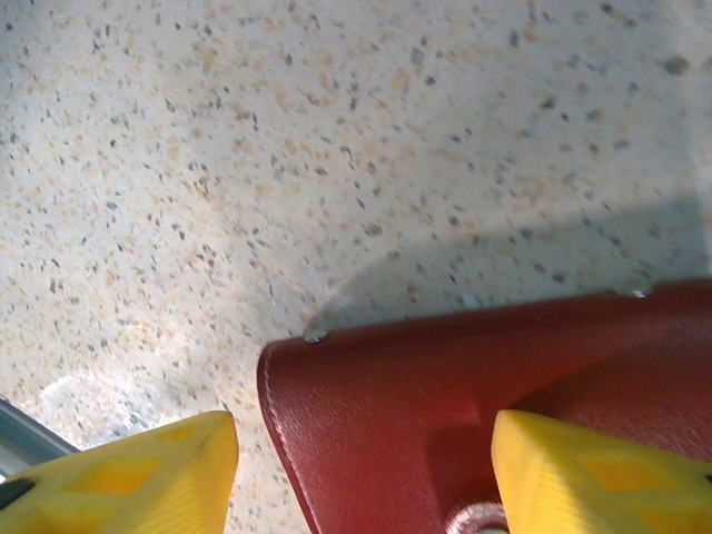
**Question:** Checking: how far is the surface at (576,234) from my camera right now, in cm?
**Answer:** 9.6 centimetres

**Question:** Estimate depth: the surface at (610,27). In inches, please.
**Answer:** 3.4 inches

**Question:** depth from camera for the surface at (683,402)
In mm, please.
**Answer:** 81 millimetres

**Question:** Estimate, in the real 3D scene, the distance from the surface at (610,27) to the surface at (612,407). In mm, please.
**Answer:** 75 millimetres

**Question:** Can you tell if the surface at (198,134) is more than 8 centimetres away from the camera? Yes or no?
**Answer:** yes

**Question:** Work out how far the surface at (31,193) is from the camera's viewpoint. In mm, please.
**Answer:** 154 millimetres

